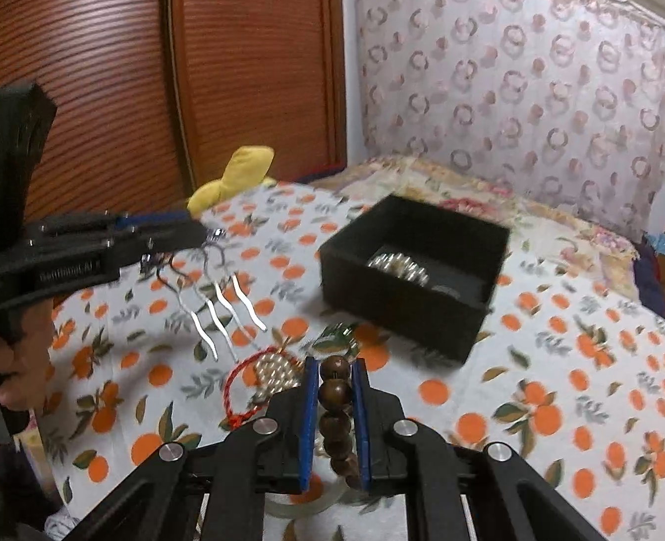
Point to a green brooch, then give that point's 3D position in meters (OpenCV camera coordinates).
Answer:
(337, 335), at (0.004, 0.050, 0.231)

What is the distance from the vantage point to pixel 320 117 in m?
1.216

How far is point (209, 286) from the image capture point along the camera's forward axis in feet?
0.944

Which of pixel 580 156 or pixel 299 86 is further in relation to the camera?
pixel 580 156

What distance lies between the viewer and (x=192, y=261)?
0.327 metres

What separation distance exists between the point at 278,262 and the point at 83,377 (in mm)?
230

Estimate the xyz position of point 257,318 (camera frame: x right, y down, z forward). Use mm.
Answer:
(-63, 40, 250)

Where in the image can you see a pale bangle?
[297, 504]

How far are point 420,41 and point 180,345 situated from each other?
2231 millimetres

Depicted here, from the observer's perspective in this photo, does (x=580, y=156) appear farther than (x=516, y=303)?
Yes

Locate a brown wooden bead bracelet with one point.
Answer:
[335, 392]

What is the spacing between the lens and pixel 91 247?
0.334 feet

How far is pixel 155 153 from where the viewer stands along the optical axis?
0.731 metres

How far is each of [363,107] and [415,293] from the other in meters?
2.298

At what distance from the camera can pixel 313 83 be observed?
109.9 cm

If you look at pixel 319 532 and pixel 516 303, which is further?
pixel 516 303

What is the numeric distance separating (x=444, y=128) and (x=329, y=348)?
207.8cm

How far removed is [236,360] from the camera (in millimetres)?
214

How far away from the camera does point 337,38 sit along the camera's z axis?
1.096m

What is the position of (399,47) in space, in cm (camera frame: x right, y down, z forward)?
(45.5, -157.2, 168.0)
